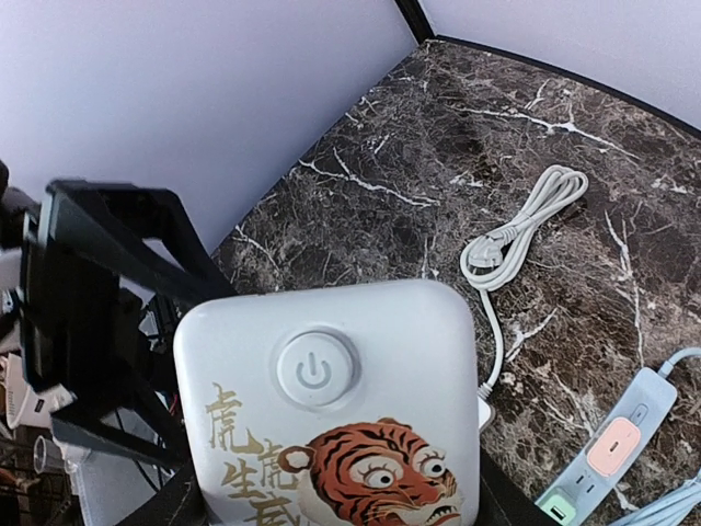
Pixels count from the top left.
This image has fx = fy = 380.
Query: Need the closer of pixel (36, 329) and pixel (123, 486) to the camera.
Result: Pixel (36, 329), I think.
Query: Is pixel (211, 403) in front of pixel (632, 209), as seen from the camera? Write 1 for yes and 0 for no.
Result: 1
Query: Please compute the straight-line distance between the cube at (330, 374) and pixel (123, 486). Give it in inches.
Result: Best guess: 28.6 inches.
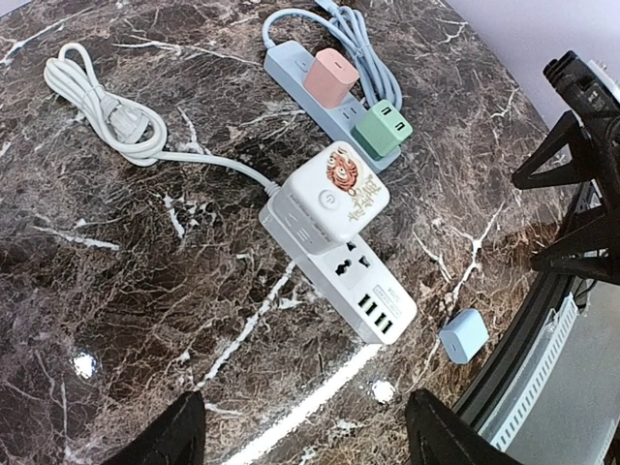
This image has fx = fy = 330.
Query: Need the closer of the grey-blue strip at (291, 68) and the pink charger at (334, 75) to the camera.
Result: The pink charger, I think.
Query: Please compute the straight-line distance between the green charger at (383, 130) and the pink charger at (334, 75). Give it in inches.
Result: Best guess: 2.6 inches.
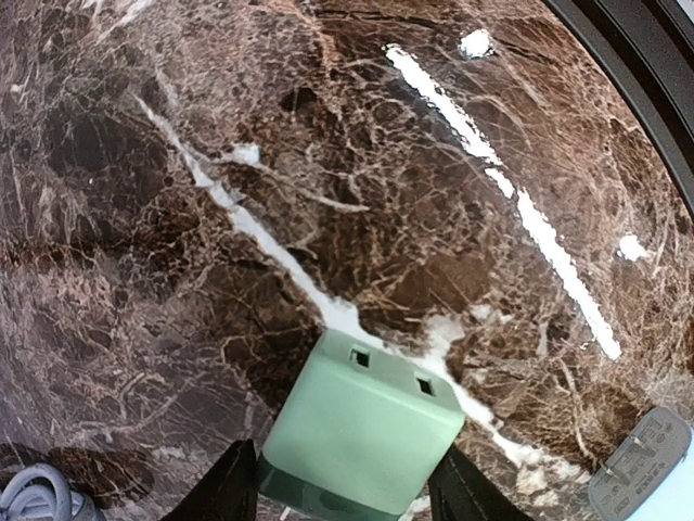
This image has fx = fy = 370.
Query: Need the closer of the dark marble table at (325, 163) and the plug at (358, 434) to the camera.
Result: The plug, I think.
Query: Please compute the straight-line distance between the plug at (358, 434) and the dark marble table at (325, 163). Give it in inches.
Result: Best guess: 2.7 inches.
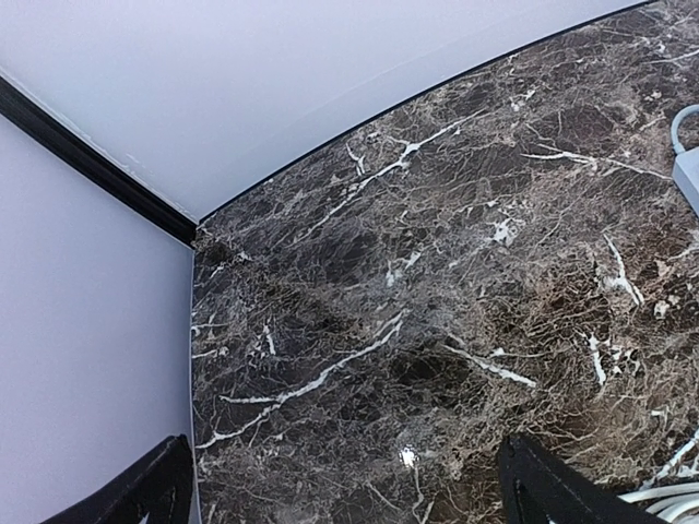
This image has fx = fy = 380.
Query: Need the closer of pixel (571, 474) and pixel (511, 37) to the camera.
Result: Pixel (571, 474), I think.
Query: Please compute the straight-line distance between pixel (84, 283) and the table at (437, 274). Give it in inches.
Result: Best guess: 16.7 inches.
